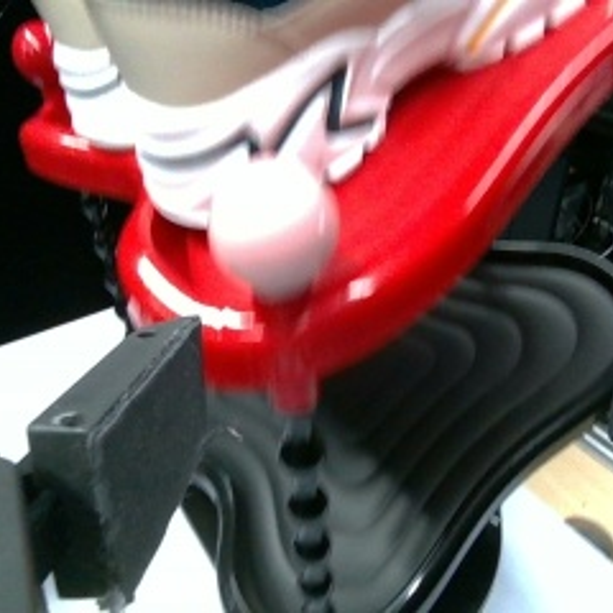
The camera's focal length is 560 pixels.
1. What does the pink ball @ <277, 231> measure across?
~2.9 centimeters
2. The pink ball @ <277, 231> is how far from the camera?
~12.0 centimeters
